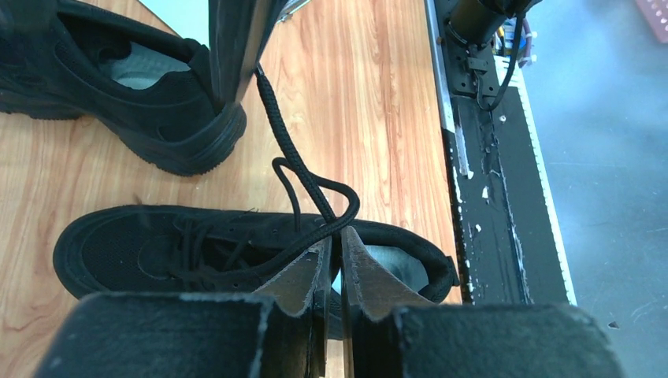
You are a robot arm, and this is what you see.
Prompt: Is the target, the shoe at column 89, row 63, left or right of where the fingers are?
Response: left

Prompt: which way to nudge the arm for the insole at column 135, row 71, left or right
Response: left

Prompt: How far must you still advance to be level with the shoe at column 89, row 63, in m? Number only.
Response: 0.128

